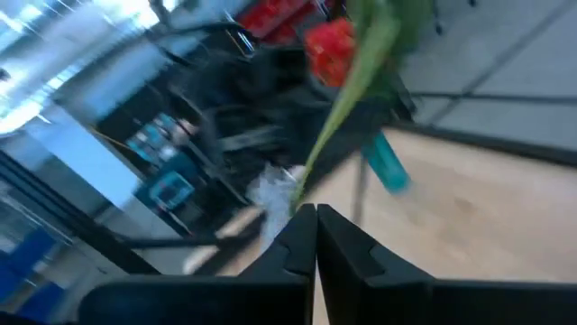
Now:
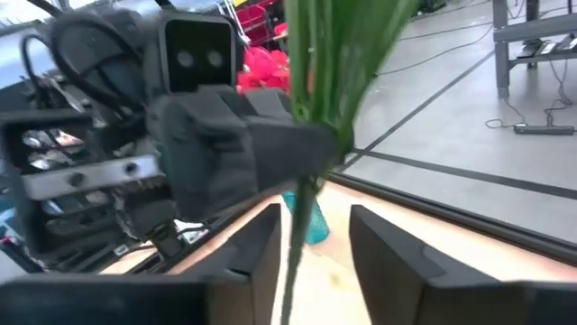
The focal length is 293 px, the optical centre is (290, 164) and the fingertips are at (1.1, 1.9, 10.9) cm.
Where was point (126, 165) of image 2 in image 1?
[238, 139]
